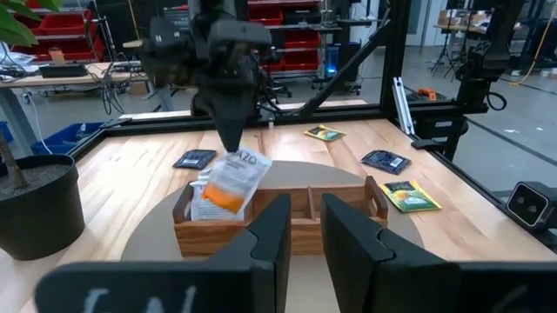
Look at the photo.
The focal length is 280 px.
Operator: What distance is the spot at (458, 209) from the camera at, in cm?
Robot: roughly 40.1 centimetres
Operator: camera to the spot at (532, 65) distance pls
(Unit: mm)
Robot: roughly 3780 millimetres
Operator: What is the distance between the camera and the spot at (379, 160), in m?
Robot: roughly 0.529 metres
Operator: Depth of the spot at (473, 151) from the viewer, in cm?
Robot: roughly 235.6 centimetres
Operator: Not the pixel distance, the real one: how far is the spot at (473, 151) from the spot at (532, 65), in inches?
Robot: roughly 101.5 inches
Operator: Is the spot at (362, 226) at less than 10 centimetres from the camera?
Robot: yes
